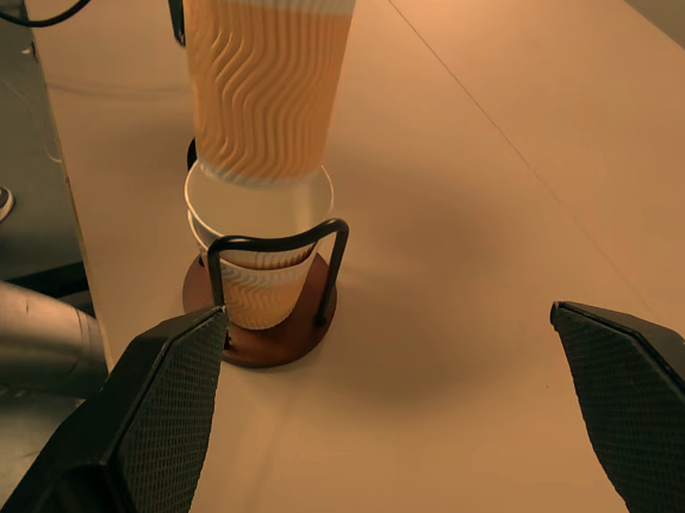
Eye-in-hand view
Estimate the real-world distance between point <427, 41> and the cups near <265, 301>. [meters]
Just about 0.417 meters.
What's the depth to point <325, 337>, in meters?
Roughly 0.317 meters from the viewpoint.
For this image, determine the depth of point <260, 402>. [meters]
It's about 0.286 meters away.
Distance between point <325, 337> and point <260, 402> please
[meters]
Just about 0.061 meters.
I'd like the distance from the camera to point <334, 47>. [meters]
Its depth is about 0.165 meters.
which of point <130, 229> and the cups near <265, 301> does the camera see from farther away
Point <130, 229>.
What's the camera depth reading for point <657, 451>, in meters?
About 0.069 meters.
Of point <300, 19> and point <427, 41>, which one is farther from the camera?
I think point <427, 41>.
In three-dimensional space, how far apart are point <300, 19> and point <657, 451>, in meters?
Around 0.145 meters.
